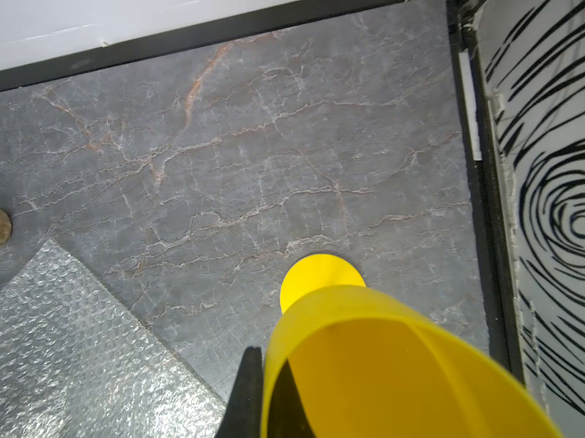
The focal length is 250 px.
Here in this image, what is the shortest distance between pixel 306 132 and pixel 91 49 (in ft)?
0.795

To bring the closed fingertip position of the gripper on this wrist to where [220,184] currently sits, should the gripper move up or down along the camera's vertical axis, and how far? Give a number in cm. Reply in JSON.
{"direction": "up", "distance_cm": 8.1}

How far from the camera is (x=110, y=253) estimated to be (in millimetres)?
220

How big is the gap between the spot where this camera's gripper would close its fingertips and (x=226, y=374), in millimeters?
159

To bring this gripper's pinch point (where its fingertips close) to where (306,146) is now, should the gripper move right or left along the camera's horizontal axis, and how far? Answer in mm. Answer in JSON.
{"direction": "right", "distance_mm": 22}

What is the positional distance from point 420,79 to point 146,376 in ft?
1.150

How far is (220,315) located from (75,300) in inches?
5.81

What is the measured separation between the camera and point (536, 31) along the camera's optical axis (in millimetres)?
219

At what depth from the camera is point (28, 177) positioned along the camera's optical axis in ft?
0.715

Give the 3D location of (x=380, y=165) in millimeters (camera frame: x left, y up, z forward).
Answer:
(-74, 43, 222)

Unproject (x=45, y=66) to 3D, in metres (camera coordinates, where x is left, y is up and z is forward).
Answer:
(0.264, 0.152, 0.232)

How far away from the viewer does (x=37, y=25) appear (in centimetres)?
20.2

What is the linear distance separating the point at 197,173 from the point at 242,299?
4.59 inches

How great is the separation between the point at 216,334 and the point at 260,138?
0.173 metres

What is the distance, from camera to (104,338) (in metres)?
0.218

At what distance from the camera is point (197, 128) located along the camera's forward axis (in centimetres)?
22.0

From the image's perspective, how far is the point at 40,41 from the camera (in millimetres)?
217

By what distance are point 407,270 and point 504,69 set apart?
19.6cm

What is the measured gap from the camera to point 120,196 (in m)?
0.219

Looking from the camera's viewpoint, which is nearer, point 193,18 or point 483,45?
point 193,18

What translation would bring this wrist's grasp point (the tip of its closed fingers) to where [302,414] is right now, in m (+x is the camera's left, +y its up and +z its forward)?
(-0.013, 0.004, -0.032)

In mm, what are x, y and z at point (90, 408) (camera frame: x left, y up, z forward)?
(199, -174, 219)

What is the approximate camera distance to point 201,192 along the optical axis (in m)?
0.221

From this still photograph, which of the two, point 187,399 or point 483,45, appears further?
point 483,45
